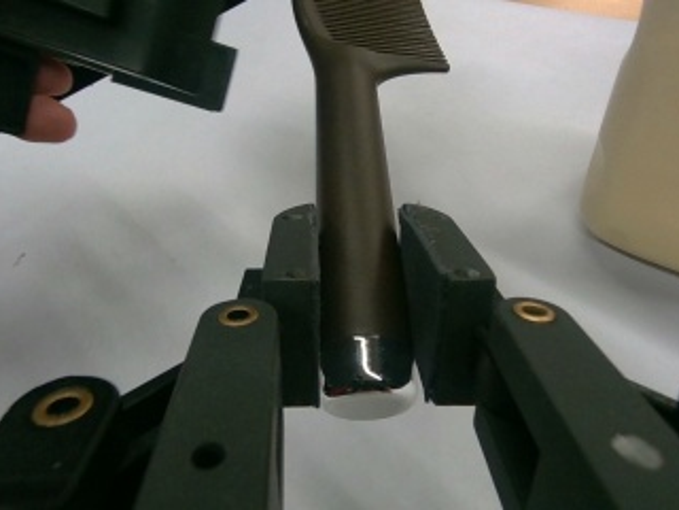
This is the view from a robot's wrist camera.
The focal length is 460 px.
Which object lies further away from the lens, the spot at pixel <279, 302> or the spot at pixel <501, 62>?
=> spot at pixel <501, 62>
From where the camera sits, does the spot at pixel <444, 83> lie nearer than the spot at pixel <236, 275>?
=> No.
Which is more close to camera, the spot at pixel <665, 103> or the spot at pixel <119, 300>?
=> spot at pixel <665, 103>
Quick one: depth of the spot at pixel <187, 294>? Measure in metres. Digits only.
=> 0.209
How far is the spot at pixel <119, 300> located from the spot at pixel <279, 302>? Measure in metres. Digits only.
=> 0.167
